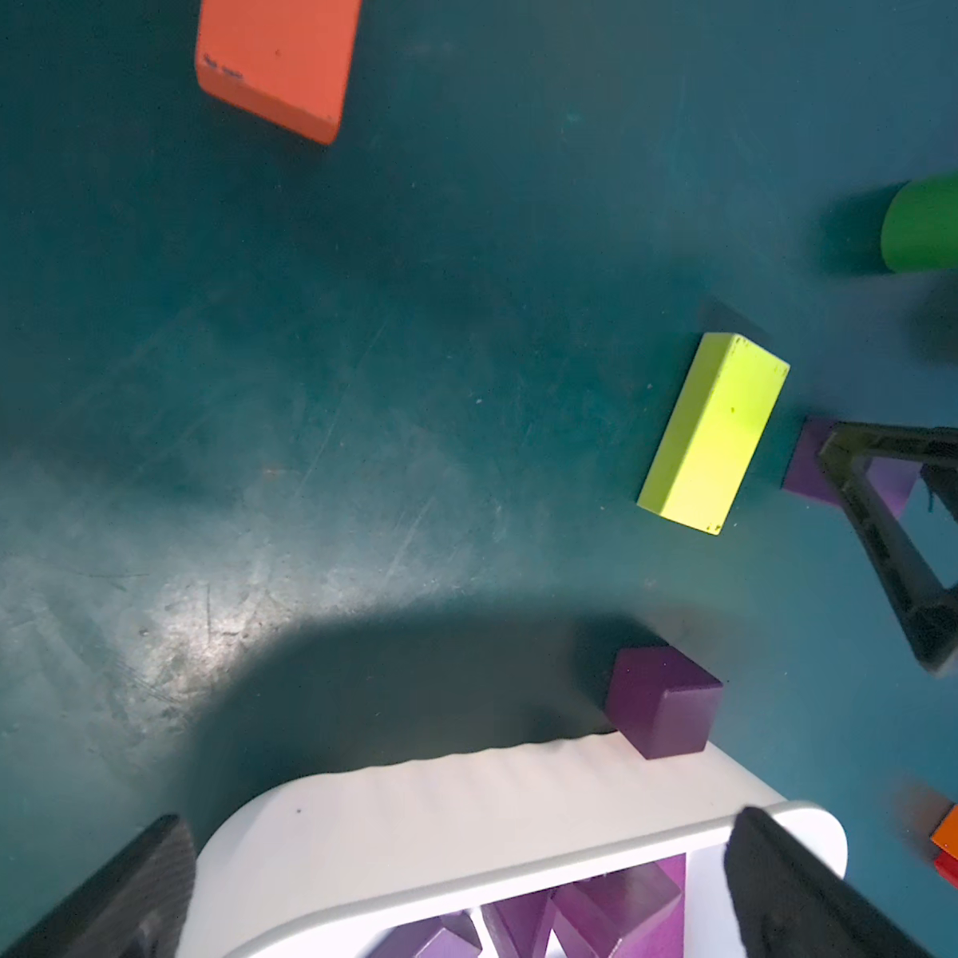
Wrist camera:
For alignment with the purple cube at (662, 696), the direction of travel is right.
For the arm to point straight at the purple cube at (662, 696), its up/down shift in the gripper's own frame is 5.4cm down.
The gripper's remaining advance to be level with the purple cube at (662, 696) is 8.4cm.
